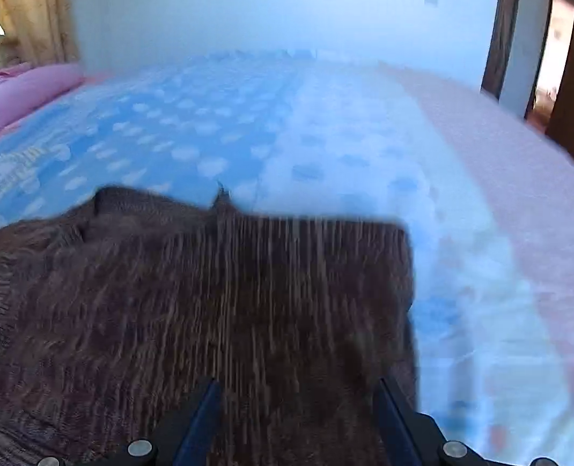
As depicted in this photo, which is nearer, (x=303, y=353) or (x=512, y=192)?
(x=303, y=353)

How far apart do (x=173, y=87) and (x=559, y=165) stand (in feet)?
2.54

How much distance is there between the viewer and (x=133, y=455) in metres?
0.06

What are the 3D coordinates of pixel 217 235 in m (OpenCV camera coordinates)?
(-0.041, 0.001, 0.193)

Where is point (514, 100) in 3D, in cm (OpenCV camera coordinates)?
(262.2, -174.8, 302.0)

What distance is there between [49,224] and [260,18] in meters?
2.00

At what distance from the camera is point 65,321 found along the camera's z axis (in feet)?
0.51

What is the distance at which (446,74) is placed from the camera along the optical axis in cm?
178.0

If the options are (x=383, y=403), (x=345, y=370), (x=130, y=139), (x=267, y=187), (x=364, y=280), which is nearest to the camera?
(x=383, y=403)

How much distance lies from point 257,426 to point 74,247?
0.18 metres

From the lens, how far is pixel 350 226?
19.5 cm

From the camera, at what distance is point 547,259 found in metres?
0.22

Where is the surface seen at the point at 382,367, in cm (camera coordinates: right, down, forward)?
(4.3, 5.9, 13.3)

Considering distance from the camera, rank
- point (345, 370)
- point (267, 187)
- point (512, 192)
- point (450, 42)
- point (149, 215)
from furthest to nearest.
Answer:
point (450, 42) > point (512, 192) > point (267, 187) > point (149, 215) > point (345, 370)

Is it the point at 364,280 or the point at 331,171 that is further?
the point at 331,171

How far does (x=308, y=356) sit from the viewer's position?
0.462ft

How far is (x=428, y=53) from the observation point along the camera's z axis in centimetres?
172.8

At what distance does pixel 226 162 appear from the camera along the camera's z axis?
1.027 feet

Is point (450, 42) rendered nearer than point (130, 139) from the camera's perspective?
No

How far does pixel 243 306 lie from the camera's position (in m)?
0.16

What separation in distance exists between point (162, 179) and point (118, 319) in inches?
6.74

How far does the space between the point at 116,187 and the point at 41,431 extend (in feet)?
0.68

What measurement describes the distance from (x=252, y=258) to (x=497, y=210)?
249 mm
